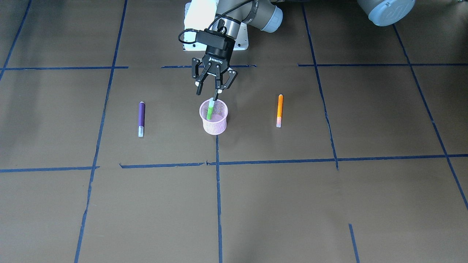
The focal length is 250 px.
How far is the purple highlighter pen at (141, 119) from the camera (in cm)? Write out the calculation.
True span ≈ 13.3 cm
Opposite edges: (141, 101), (141, 137)
Span in pixels = 137 − 101 = 36 px
Depth = focal length × true span ÷ span in pixels = 250 × 13.3 ÷ 36 = 92.4 cm
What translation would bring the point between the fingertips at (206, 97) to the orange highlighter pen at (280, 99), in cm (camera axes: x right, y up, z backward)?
25.8, 1.8, -17.4
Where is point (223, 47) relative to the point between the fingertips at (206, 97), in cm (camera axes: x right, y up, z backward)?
5.7, 12.7, 6.8
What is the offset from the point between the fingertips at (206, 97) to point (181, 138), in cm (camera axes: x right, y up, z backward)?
-9.6, -12.6, -10.5
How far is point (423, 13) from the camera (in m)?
1.183
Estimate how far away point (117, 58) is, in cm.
98.8
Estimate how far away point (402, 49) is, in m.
1.073
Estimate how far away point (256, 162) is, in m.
0.844
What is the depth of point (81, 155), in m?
0.822
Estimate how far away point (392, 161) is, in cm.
87.0
